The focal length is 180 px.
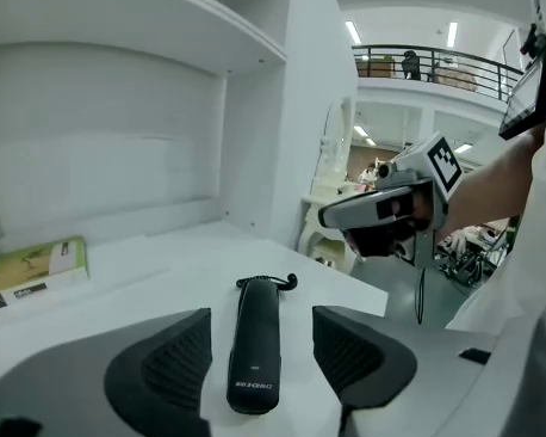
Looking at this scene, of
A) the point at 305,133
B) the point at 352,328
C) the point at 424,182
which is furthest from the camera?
the point at 305,133

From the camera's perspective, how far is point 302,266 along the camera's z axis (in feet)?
1.424

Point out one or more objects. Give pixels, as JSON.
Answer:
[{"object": "handset", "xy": [256, 342]}]

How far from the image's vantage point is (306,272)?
0.411m

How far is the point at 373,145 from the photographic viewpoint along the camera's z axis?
4.556 meters

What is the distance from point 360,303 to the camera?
1.071 ft

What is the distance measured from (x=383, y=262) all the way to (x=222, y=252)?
7.286 ft

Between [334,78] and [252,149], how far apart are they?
1.107 metres

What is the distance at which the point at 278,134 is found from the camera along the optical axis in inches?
17.76

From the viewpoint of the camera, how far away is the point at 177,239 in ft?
1.490

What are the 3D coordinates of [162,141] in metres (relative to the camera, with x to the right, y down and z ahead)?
(-0.297, -0.213, 0.419)

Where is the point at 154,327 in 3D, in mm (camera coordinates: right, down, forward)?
(-48, 45, 57)

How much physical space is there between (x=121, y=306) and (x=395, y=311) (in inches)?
71.42

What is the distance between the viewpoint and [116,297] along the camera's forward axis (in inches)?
8.85

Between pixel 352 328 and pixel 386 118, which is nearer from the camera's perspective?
pixel 352 328

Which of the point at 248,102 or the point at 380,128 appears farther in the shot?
the point at 380,128

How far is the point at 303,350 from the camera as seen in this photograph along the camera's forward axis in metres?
0.219

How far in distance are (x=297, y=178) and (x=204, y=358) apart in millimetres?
1036
